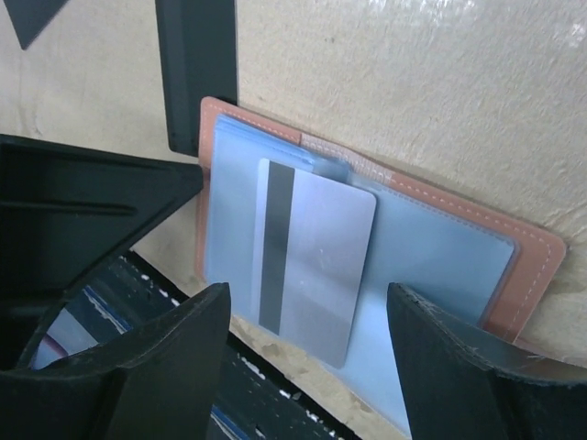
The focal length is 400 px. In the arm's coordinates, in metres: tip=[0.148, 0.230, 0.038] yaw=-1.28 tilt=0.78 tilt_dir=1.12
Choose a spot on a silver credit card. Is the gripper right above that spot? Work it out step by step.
Silver credit card: at (315, 257)
Where the gripper would land: (338, 275)
Offset right in the image ≈ -0.011 m
Offset up in the image ≈ 0.006 m
Image right, in the arm's axes = (cos(yaw), sin(yaw)) = (cos(-1.28), sin(-1.28)) = (0.287, -0.958)
Image up, in the arm's axes = (-sin(yaw), cos(yaw)) = (0.958, 0.287)
Move = offset right · image right + offset up · image up = -0.011 · (0.287, -0.958) + 0.006 · (0.958, 0.287) = (0.003, 0.012) m
Target = tip + move = (0.148, 0.230) + (0.003, 0.012) = (0.151, 0.242) m
Distance to move = √(0.003² + 0.012²) = 0.012 m
Lined up (within 0.02 m)? 0.012 < 0.02, so yes
